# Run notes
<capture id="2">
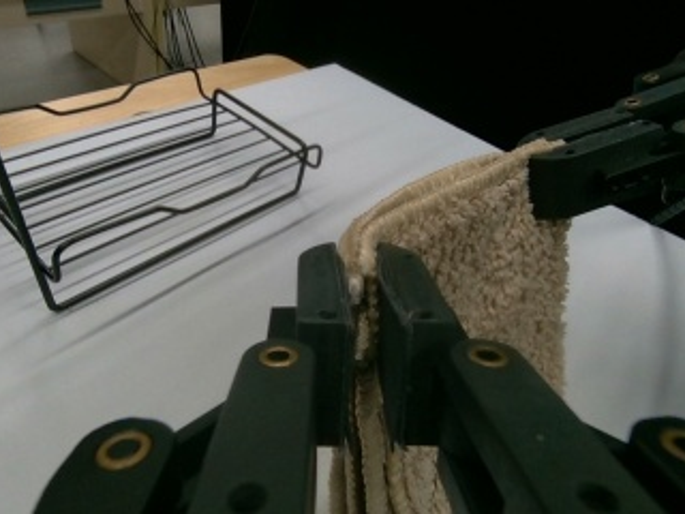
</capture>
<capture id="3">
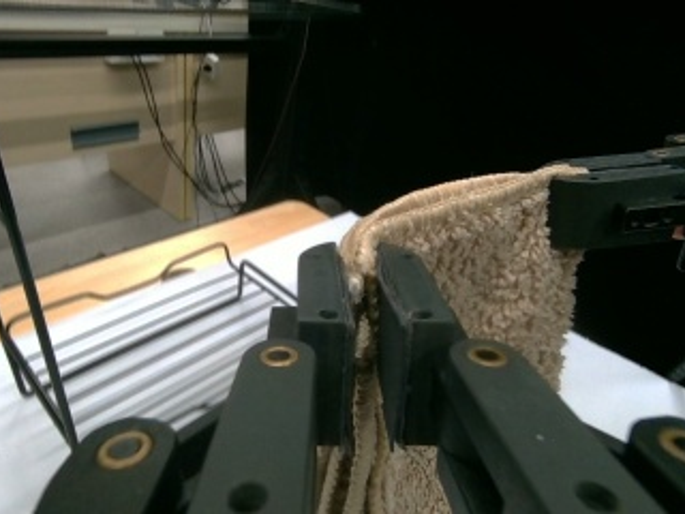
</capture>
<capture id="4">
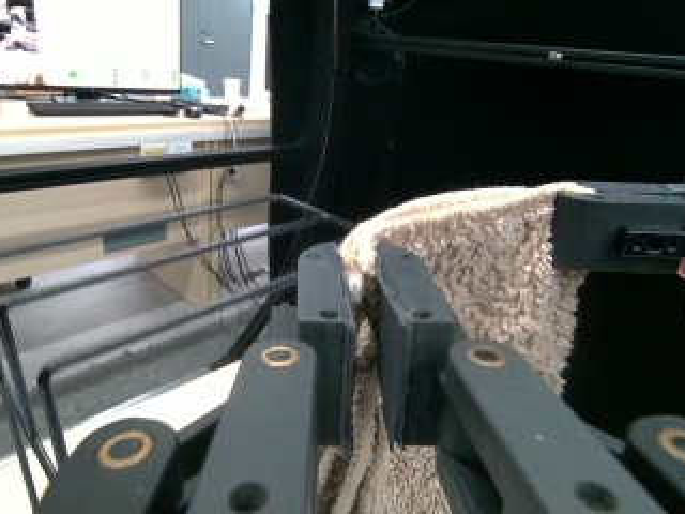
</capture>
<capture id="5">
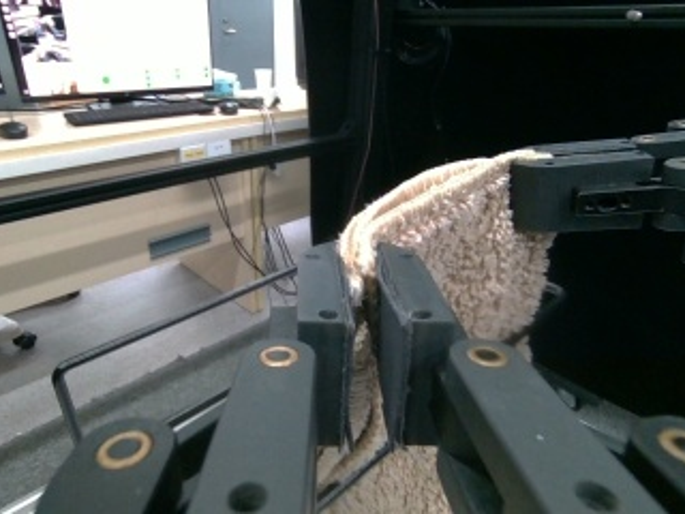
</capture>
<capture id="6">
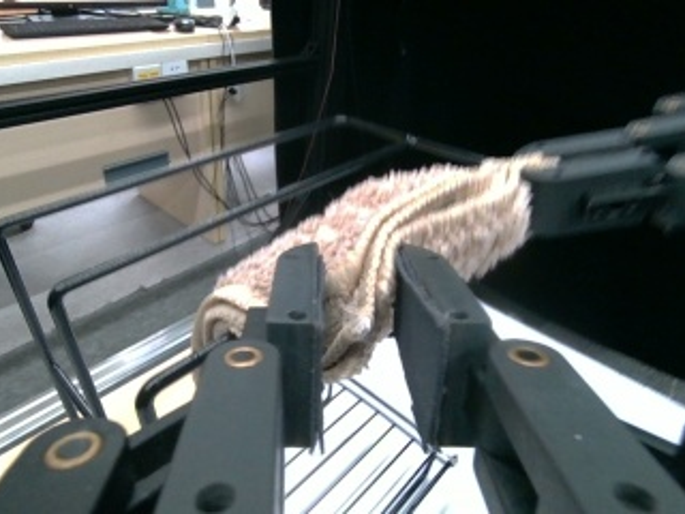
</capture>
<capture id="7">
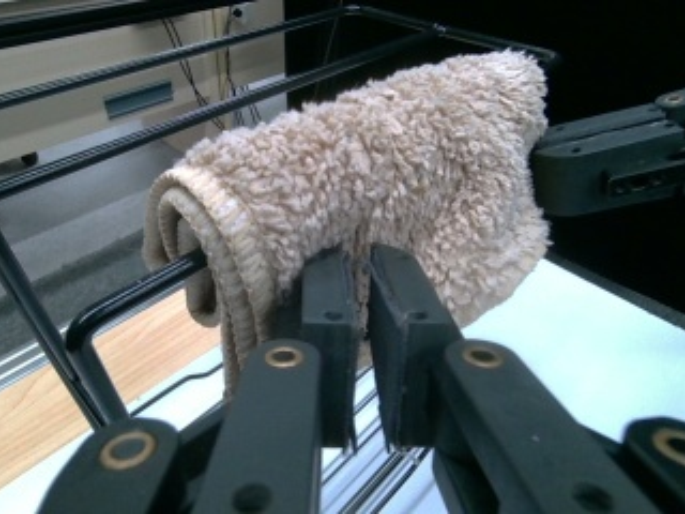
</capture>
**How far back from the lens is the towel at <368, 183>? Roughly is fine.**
4 in

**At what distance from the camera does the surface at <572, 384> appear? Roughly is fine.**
16 in

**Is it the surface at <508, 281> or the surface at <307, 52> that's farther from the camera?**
the surface at <307, 52>

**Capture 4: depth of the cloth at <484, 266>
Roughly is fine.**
6 in

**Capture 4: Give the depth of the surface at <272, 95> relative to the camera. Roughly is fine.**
53 in

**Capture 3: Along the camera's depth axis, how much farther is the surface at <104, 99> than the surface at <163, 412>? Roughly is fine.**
39 in

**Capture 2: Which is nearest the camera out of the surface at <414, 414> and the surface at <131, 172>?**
the surface at <414, 414>

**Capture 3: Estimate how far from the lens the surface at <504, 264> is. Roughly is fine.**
6 in

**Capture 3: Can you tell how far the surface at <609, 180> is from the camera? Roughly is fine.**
6 in

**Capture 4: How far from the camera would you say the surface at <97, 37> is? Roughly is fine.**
56 in

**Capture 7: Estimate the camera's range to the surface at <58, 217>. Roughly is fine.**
57 in

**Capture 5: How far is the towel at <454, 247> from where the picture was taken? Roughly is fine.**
6 in

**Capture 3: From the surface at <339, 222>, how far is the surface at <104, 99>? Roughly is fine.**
42 in

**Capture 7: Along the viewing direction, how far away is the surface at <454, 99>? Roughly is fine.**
5 in

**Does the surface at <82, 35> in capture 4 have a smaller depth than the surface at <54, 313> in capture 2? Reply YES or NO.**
NO

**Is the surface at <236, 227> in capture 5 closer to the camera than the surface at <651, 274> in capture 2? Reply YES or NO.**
NO

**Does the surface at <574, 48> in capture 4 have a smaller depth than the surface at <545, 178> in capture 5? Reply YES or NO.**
NO

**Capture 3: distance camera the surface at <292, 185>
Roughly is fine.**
61 in

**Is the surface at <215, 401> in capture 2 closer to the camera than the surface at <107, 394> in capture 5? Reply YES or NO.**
YES

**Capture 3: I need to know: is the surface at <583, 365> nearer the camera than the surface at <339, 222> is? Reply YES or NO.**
YES

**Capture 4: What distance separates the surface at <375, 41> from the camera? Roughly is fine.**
51 in

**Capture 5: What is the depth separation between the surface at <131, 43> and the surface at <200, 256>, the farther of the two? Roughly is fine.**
19 in

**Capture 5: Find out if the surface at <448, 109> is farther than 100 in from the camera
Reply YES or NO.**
NO

